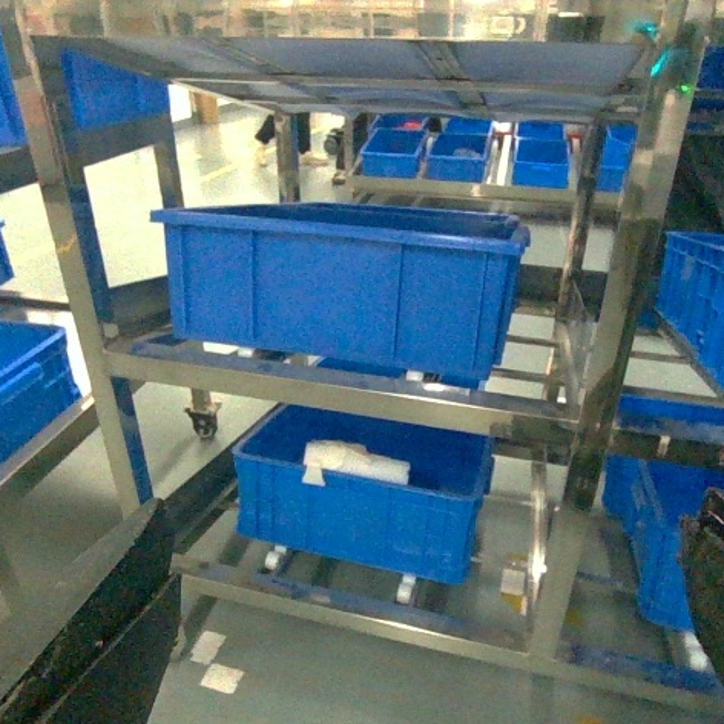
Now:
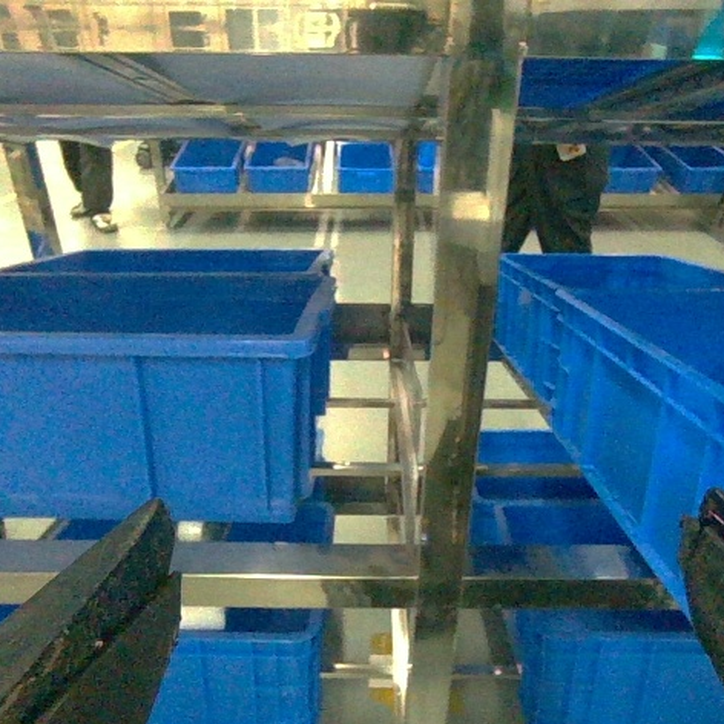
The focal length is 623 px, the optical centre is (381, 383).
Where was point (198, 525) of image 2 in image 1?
[420, 374]
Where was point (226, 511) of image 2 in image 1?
[441, 365]
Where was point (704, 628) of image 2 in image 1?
on the gripper
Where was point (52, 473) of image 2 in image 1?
[331, 323]
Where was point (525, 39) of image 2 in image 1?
[708, 33]
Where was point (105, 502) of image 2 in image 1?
[361, 348]
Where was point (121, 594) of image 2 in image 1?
on the gripper
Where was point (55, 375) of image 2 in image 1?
[348, 253]
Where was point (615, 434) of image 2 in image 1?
out of view
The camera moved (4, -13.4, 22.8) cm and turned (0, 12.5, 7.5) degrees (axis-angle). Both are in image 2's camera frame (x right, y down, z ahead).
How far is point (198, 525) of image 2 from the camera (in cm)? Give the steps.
In image 1: (420, 374)
Lens distortion: small
Corrected for the turn = (420, 374) rotated by (0, -12.5, -7.5) degrees = (282, 378)
Disparity in y = 378 - 525 = -147 px
Pixels from centre = 378 - 383 = -5 px
Depth = (focal length · move down - pixels from centre · move ahead) / disparity = (623 · (-13.4) - (-5) · 22.8) / (-147) = (-8348.2 - (-114)) / (-147) = -8234.2 / (-147) = 56.0 cm
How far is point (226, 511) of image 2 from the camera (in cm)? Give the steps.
In image 1: (441, 365)
Lens distortion: small
Corrected for the turn = (441, 365) rotated by (0, -12.5, -7.5) degrees = (302, 366)
Disparity in y = 366 - 511 = -145 px
Pixels from centre = 366 - 383 = -17 px
Depth = (focal length · move down - pixels from centre · move ahead) / disparity = (623 · (-13.4) - (-17) · 22.8) / (-145) = (-8348.2 - (-387.6)) / (-145) = -7960.6 / (-145) = 54.9 cm
